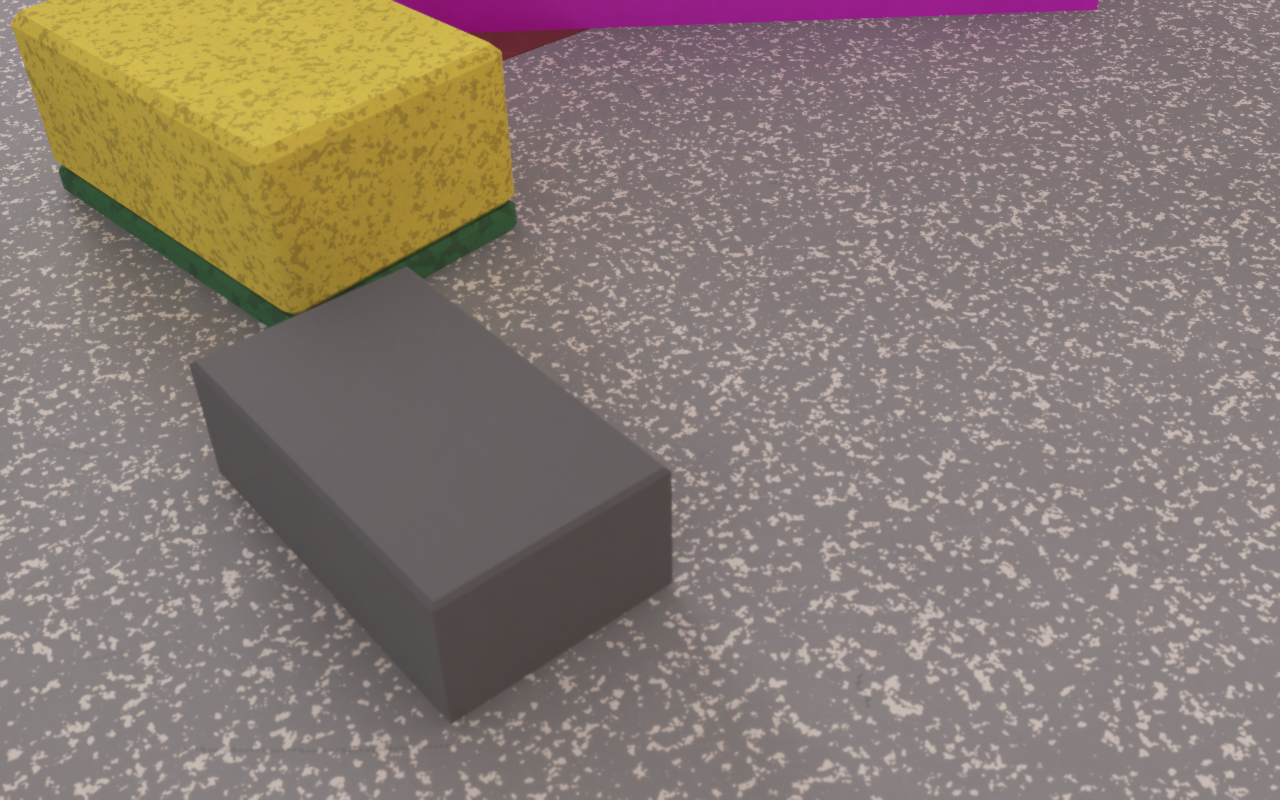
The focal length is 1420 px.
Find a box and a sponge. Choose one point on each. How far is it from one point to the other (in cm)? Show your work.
Box: pixel (438, 485), depth: about 19.6 cm
Sponge: pixel (276, 137), depth: about 23.9 cm
Difference in the image plane: about 6.5 cm
Depth difference = 23.9 - 19.6 = 4.3 cm
Total distance = sqrt(difference in the image plane^2 + depth difference^2) = sqrt(6.5^2 + 4.3^2) = 7.8 cm
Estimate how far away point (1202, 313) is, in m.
0.263
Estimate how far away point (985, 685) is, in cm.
19.8
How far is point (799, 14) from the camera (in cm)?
36.1
